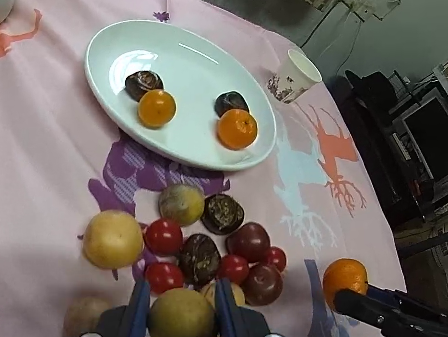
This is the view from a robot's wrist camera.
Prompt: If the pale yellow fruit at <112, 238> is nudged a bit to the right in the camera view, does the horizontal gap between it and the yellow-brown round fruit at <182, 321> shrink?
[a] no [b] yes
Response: b

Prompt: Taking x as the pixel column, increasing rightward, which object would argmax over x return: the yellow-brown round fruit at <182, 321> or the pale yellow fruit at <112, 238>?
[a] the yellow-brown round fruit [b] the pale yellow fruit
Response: a

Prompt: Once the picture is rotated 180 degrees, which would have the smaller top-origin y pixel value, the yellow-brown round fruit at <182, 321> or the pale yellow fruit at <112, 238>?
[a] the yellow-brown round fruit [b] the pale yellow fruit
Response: a

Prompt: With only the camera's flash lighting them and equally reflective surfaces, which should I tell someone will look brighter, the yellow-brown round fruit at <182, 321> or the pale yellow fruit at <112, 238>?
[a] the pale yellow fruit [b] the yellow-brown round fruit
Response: b

